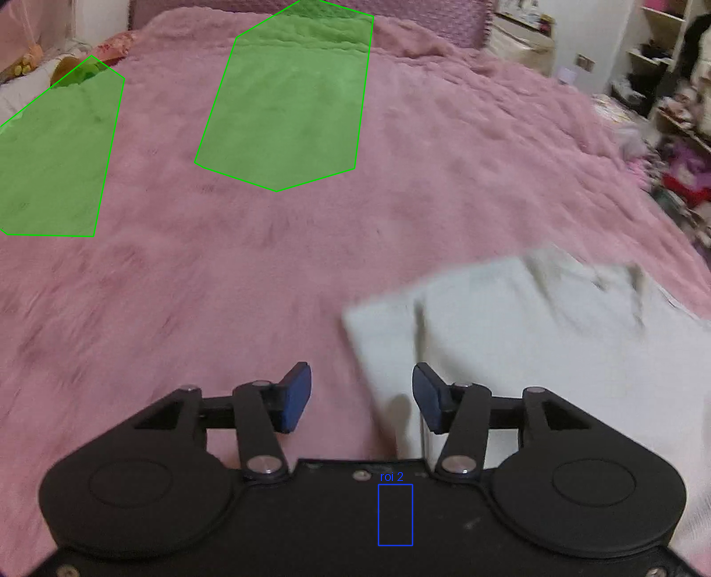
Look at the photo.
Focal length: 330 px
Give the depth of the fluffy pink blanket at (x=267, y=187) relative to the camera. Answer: 31.5 centimetres
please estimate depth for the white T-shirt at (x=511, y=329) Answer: 24.2 centimetres
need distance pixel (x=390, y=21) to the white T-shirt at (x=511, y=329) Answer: 142.9 centimetres
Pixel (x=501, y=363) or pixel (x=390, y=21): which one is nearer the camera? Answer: pixel (x=501, y=363)
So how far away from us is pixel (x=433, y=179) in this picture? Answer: 37.7 centimetres
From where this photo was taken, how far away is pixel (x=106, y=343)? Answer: 17.1 centimetres
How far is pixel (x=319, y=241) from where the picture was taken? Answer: 27.4 centimetres
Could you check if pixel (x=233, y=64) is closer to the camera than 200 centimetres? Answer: yes
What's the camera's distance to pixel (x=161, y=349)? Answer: 18.1 centimetres
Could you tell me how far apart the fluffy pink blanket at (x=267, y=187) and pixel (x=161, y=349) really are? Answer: 19.7 centimetres
